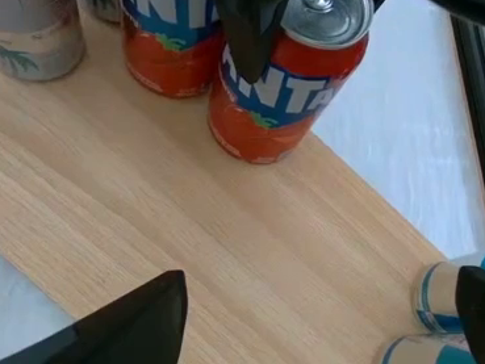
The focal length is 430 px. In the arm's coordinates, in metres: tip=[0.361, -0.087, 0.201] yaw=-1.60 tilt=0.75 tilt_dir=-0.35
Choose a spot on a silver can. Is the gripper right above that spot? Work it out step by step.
Silver can: pixel (23, 20)
Going straight down, the gripper lands at: (221, 342)
Error right in the picture ≈ -0.119 m
Error up in the picture ≈ 0.147 m
Picture right, in the arm's axes = (cos(yaw), sin(yaw)) = (cos(-1.60), sin(-1.60)) = (-0.029, -1.000)
Picture up, in the arm's axes = (-sin(yaw), cos(yaw)) = (1.000, -0.029)
Move = error right × picture right + error up × picture up = -0.119 × (-0.029, -1.000) + 0.147 × (1.000, -0.029) = (0.150, 0.115) m
Goal = tip + move = (0.361, -0.087) + (0.150, 0.115) = (0.511, 0.028) m
Length of the move = √(0.150² + 0.115²) = 0.189 m
Lined up (within 0.02 m)? 0.189 ≥ 0.02, so no
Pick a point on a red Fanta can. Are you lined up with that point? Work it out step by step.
Red Fanta can: pixel (264, 112)
Going straight down, the gripper lands at: (221, 342)
Error right in the picture ≈ 0.003 m
Error up in the picture ≈ 0.108 m
Picture right, in the arm's axes = (cos(yaw), sin(yaw)) = (cos(-1.60), sin(-1.60)) = (-0.029, -1.000)
Picture up, in the arm's axes = (-sin(yaw), cos(yaw)) = (1.000, -0.029)
Move = error right × picture right + error up × picture up = 0.003 × (-0.029, -1.000) + 0.108 × (1.000, -0.029) = (0.108, -0.006) m
Goal = tip + move = (0.361, -0.087) + (0.108, -0.006) = (0.469, -0.093) m
Length of the move = √(0.108² + (-0.006)²) = 0.108 m
Lined up (within 0.02 m)? 0.108 ≥ 0.02, so no
